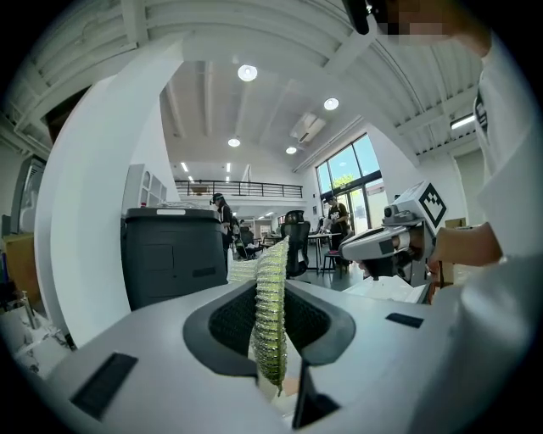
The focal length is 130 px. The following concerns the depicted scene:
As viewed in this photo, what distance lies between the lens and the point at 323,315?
0.060 metres

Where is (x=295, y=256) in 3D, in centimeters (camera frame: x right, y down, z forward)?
(33.1, 47.6, 151.7)

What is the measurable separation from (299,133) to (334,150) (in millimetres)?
1749

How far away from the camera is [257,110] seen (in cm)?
386.7

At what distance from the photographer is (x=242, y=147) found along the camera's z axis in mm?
5479

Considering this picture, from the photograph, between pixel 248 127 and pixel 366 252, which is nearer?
pixel 366 252

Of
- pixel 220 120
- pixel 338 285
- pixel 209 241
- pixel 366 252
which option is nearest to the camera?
pixel 366 252

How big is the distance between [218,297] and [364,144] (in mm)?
6170

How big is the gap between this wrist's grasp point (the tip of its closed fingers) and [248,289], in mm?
30

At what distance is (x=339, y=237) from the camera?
223.8 centimetres

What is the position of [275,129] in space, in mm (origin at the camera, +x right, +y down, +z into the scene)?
(279, -3765, 4776)

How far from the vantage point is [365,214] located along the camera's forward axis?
14.358 feet

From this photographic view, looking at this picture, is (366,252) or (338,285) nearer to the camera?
(366,252)

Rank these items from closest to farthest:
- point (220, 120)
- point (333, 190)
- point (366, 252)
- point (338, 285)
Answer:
1. point (366, 252)
2. point (338, 285)
3. point (220, 120)
4. point (333, 190)

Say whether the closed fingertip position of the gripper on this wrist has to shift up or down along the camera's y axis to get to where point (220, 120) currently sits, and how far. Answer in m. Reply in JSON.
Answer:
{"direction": "up", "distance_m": 3.878}

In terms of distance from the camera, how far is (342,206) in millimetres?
2400

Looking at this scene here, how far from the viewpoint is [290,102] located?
3.523 metres

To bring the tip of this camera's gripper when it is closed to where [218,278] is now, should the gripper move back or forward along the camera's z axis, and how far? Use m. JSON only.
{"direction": "forward", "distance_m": 0.496}

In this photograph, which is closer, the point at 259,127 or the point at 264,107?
the point at 264,107

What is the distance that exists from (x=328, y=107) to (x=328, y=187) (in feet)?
11.994

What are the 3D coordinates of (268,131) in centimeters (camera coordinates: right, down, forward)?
(-0.9, -372.2, 490.2)

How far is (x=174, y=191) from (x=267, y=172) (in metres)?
4.549

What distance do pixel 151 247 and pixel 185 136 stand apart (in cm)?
612.2

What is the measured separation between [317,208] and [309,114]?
441.2cm

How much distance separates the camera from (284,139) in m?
5.430

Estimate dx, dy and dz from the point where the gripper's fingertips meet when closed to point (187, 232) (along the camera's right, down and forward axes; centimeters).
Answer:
(-39.0, 1.7, 43.5)

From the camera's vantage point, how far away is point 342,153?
16.442 ft
